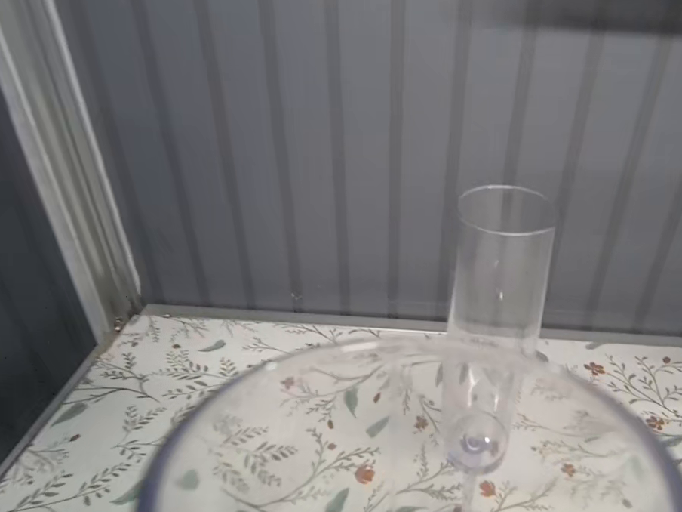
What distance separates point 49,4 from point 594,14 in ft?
1.539

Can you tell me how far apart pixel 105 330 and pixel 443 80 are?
45.5 centimetres

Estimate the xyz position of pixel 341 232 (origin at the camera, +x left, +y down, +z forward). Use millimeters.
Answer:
(-4, -21, 562)

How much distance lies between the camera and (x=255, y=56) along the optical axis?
1.622 ft

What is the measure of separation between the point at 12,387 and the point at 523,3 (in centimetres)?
55.5

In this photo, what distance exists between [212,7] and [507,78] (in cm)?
26.4

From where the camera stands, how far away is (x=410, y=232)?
54.6cm

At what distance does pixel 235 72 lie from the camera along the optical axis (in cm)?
50.5

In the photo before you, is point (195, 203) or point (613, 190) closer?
point (613, 190)

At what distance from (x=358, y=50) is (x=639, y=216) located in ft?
1.028

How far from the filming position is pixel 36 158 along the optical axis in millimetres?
530

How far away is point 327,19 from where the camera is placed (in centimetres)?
46.8

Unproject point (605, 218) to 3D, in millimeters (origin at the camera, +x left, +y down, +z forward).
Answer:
(-273, -35, 498)

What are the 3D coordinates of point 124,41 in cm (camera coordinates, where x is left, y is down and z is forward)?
(19.0, -17.7, 51.2)

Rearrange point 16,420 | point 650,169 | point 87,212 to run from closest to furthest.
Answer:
point 650,169 → point 16,420 → point 87,212

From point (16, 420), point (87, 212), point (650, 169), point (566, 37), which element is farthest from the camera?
point (87, 212)

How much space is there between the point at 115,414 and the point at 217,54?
1.041ft

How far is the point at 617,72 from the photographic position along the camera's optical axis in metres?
0.438

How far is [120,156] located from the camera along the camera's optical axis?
1.862 ft

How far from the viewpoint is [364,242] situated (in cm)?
56.1

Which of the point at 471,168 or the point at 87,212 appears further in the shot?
the point at 87,212

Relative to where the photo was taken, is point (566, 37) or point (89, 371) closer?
point (566, 37)

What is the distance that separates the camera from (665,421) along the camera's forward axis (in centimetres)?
41.3
